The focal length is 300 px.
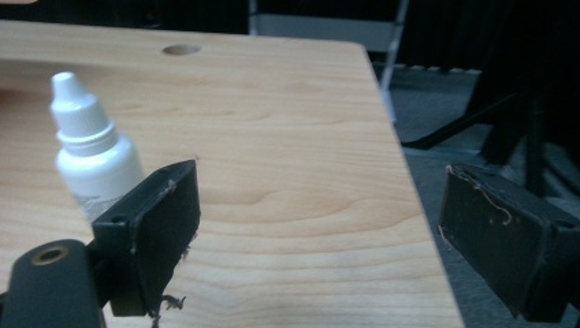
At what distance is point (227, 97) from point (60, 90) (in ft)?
0.601

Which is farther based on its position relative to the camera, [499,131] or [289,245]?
[499,131]

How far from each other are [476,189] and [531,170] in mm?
1122

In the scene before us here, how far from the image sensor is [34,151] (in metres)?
0.210

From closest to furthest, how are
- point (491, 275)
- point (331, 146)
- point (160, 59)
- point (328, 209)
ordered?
point (491, 275) → point (328, 209) → point (331, 146) → point (160, 59)

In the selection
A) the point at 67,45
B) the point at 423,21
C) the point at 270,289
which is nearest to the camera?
the point at 270,289

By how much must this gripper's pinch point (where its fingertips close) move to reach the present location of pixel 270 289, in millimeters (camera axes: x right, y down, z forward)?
(-18, 51, 23)

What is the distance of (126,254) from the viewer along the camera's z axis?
6.1 centimetres

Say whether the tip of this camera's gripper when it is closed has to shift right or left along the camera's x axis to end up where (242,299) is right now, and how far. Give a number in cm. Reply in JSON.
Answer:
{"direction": "left", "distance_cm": 2.9}

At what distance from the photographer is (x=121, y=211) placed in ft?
0.211

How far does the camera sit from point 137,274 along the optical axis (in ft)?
0.206

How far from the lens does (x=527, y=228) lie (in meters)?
0.063

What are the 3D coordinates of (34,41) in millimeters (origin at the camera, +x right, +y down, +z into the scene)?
(-343, -165, 398)

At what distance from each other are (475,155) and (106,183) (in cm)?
142.7

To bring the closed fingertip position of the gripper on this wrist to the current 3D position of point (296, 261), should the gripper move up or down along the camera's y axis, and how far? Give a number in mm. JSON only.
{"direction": "down", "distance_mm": 42}

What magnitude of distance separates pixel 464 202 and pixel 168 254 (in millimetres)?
81

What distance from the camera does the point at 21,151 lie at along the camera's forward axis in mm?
210

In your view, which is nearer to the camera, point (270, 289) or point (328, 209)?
point (270, 289)

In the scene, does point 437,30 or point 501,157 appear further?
point 437,30

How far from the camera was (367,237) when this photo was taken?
0.161m

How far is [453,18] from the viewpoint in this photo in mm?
1535

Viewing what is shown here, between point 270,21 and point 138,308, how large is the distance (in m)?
1.320

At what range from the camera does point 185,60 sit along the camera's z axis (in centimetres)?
36.6

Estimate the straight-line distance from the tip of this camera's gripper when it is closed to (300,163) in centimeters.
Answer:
9.9

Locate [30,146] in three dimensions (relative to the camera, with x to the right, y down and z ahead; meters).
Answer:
(-0.187, -0.012, 0.214)

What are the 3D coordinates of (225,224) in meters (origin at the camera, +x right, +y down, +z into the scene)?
(-0.036, 0.034, 0.164)

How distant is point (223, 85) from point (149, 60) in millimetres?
121
